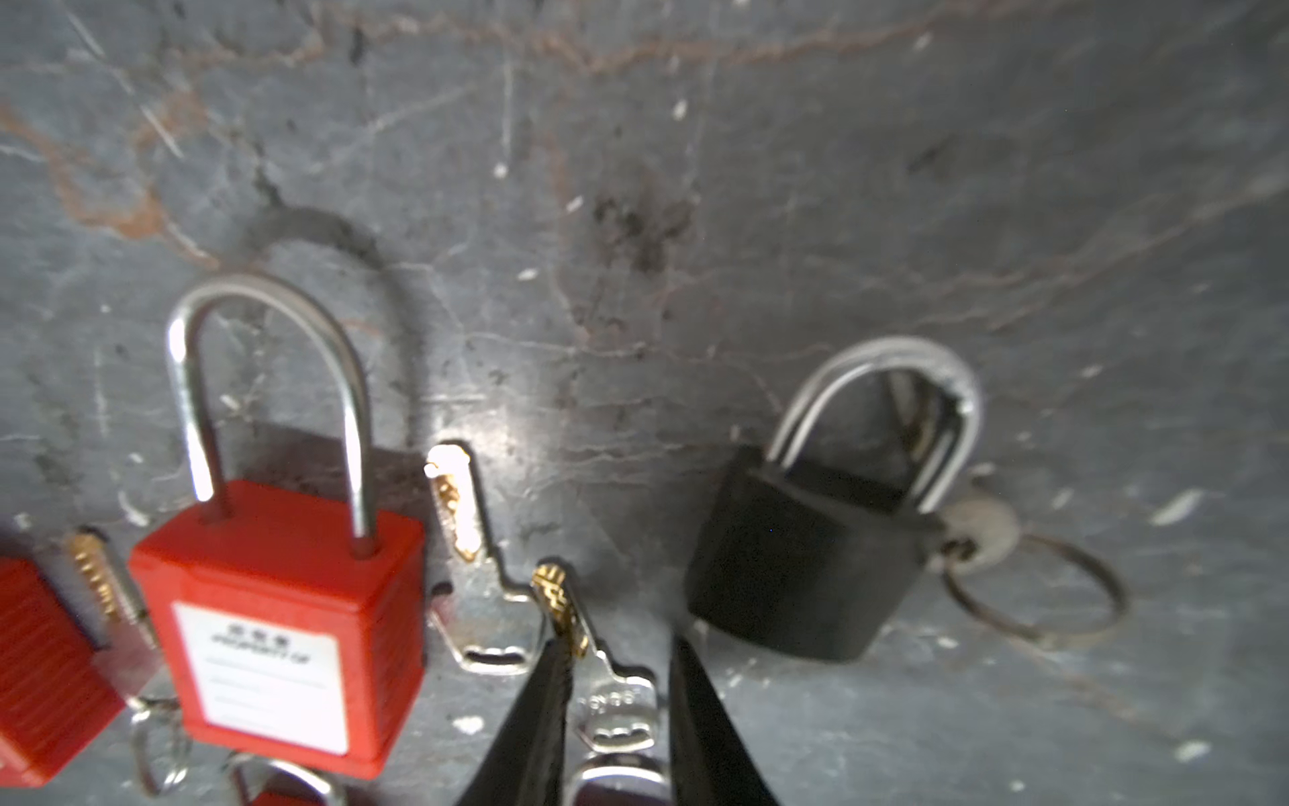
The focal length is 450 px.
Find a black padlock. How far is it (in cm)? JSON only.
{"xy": [816, 541], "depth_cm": 6.6}
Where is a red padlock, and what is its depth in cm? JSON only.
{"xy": [284, 589], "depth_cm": 7.0}
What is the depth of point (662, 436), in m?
0.076
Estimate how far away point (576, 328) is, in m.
0.070
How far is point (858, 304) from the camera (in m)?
0.065
